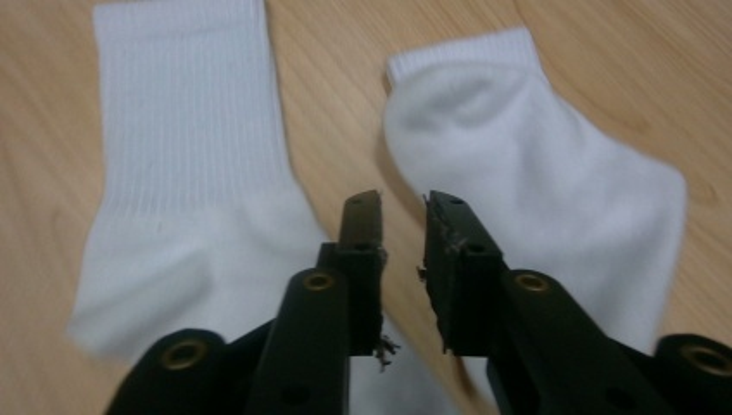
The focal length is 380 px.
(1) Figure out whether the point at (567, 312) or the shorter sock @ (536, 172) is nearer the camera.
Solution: The point at (567, 312).
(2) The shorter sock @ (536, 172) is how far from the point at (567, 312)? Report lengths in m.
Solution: 0.102 m.
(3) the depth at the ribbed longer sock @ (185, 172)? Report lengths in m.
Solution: 0.147 m.
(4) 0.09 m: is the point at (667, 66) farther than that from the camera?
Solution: Yes.
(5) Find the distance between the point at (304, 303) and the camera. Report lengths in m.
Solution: 0.064 m.
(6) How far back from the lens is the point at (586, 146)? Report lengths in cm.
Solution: 15.7 cm.
